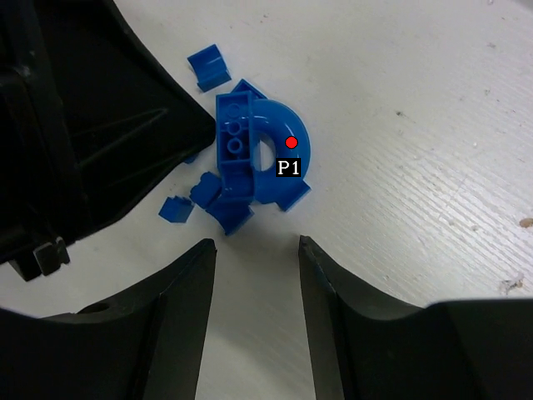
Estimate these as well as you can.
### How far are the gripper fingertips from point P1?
49 mm

